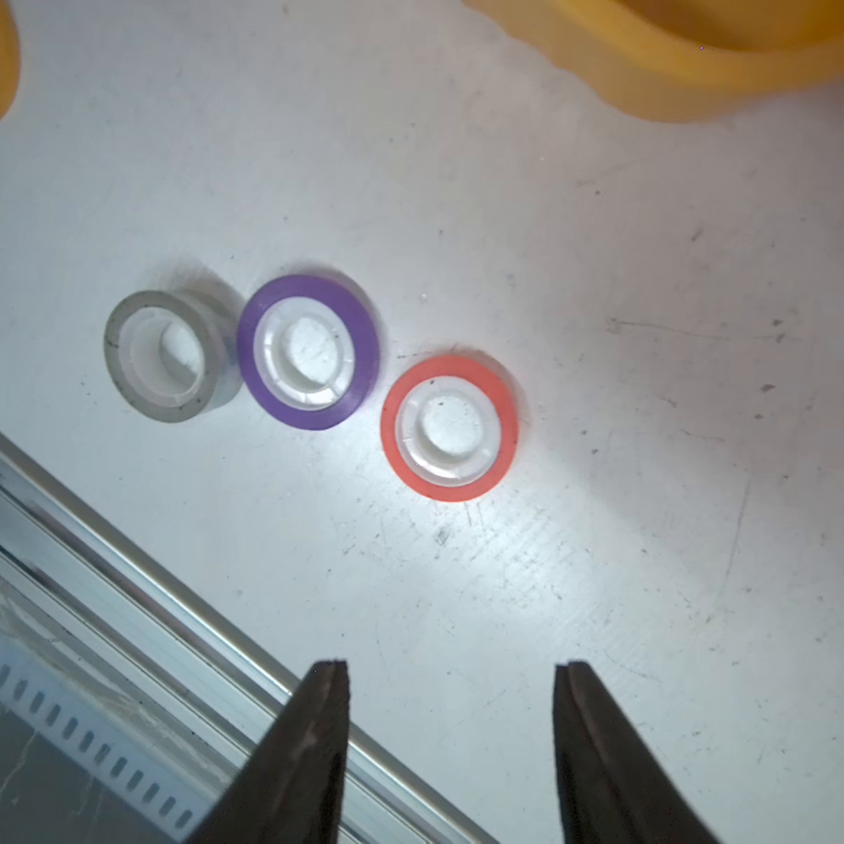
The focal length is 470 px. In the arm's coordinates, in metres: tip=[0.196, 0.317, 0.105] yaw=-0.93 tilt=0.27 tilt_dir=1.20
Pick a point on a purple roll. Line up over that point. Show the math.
Purple roll: pixel (307, 326)
Where the gripper would land: (503, 498)
Offset right in the picture ≈ -0.076 m
Offset up in the picture ≈ 0.062 m
Picture right, in the arm's axes = (cos(yaw), sin(yaw)) = (cos(-0.93), sin(-0.93)) = (0.598, -0.802)
Picture up, in the arm's axes = (-sin(yaw), cos(yaw)) = (0.802, 0.598)
Move = offset right × picture right + offset up × picture up = -0.076 × (0.598, -0.802) + 0.062 × (0.802, 0.598) = (0.004, 0.098) m
New position = tip + move = (0.196, 0.317) + (0.004, 0.098) = (0.200, 0.415) m
Length of the move = √(0.004² + 0.098²) = 0.098 m
Already lined up (within 0.02 m)? 0.098 ≥ 0.02, so no
